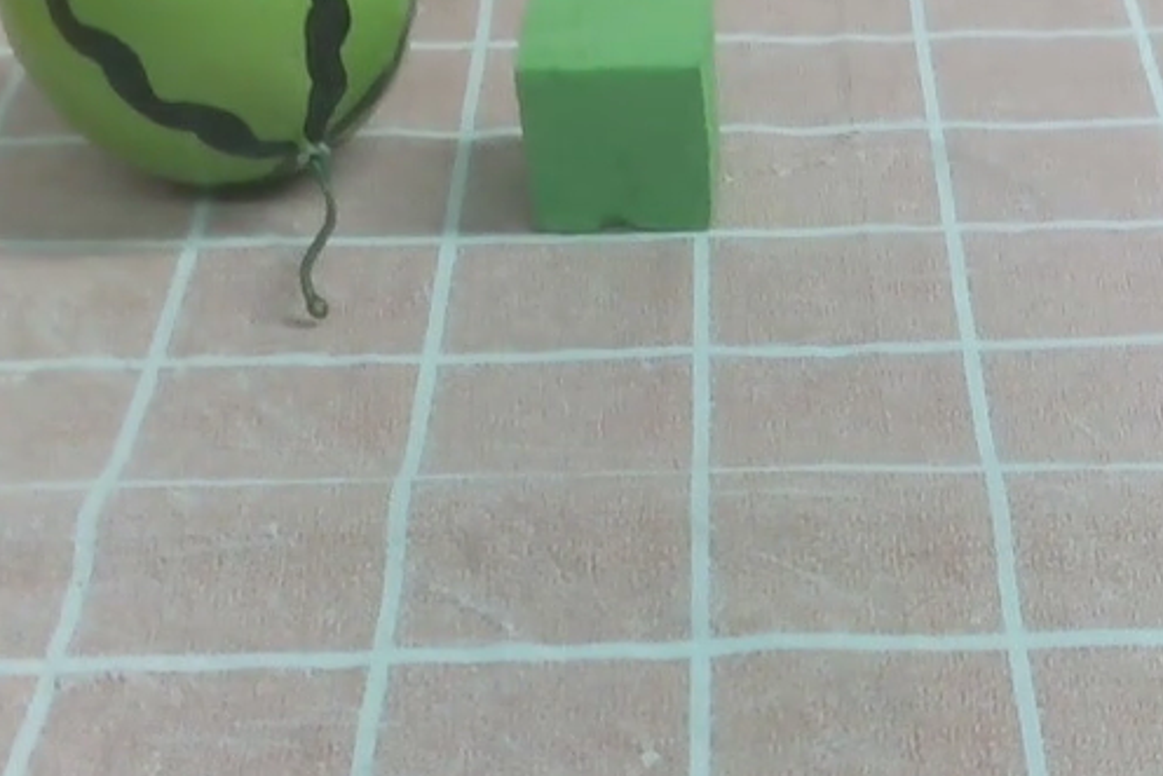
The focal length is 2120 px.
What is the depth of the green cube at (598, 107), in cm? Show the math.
Actual size ≈ 3.6 cm
Edge pixels: (519, 109), (714, 105)
Apparent size = √((714 − 519)² + (109 − 105)²) = 195 px
Depth = focal length × actual size / apparent size = 2120 × 3.6 / 195 = 39.1 cm
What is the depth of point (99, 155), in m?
0.435
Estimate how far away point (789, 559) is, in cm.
34.2
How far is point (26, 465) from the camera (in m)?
0.360
